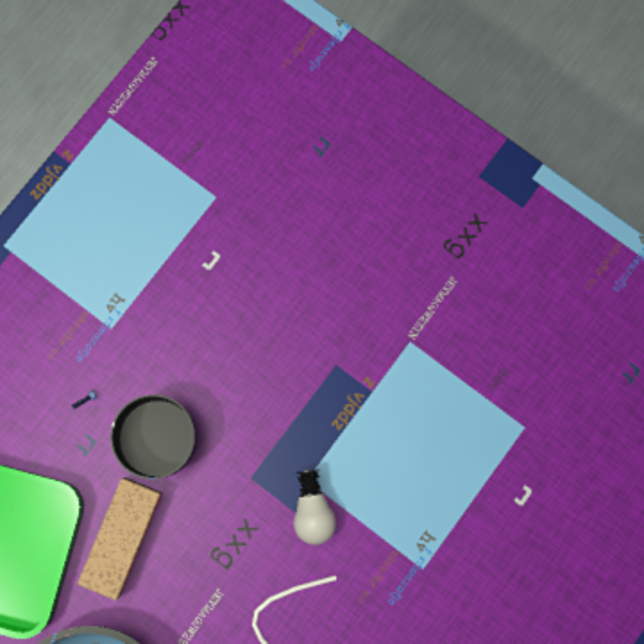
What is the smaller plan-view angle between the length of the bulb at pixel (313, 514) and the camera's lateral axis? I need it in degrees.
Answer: 82
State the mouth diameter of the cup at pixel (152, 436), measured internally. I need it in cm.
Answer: 5.3
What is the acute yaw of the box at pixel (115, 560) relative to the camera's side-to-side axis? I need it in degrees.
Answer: 69
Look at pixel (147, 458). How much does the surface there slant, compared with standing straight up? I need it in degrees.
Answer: 90
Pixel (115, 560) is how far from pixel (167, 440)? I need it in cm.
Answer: 8.7
